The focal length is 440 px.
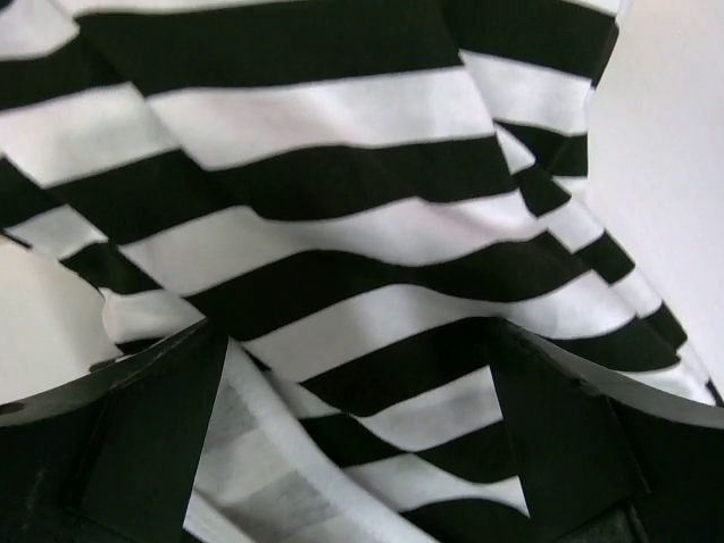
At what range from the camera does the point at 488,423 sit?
150mm

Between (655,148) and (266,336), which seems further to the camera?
(655,148)

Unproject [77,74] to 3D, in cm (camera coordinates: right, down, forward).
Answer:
(-6.6, -4.6, 10.3)

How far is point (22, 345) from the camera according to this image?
0.531ft

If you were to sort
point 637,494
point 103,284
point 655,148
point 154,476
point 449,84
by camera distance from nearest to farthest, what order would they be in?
point 637,494 → point 154,476 → point 449,84 → point 103,284 → point 655,148

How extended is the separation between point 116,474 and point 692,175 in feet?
0.759

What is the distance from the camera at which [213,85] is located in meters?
0.104

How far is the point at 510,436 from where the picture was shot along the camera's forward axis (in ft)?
0.418

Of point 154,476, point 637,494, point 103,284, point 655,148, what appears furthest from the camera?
point 655,148

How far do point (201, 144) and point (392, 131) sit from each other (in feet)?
0.161

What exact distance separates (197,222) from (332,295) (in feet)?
0.142

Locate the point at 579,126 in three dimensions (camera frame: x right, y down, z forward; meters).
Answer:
(0.078, -0.052, 0.159)

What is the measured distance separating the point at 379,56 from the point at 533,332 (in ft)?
0.298

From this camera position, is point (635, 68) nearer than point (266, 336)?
No

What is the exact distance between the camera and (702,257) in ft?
0.611

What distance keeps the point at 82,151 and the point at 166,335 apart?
7.1cm

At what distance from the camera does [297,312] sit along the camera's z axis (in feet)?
0.435

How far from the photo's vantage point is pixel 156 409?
0.323 ft

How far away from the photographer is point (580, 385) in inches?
3.50

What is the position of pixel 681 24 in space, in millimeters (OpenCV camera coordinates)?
(141, -109, 195)

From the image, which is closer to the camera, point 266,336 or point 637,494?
point 637,494

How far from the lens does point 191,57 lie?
101 mm

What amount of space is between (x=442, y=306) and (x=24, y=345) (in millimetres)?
153
